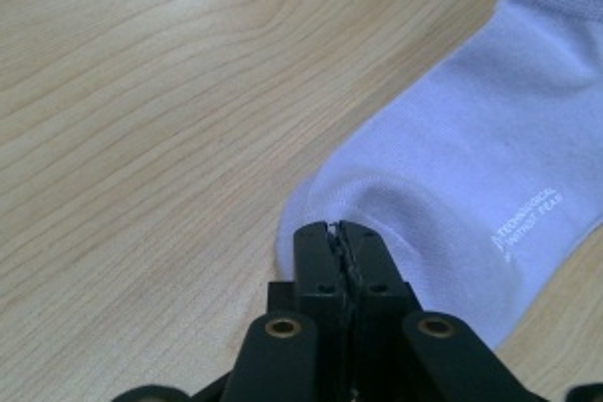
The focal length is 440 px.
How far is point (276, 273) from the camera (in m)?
0.144
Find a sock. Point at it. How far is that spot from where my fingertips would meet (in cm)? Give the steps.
Where the fingertips would meet: at (324, 263), depth ≈ 11.4 cm
Sock: at (548, 129), depth ≈ 16.5 cm
Forward = object depth − fingertip depth = 16.5 − 11.4 = 5.1 cm
Right of the fingertips ≈ 9.0 cm
Down from the fingertips ≈ -4.8 cm
Distance = √(forward² + right² + down²) = √(5.1² + 9.0² + (-4.8)²) = 11.4 cm
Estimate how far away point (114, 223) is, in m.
0.146
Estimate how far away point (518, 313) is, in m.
0.140
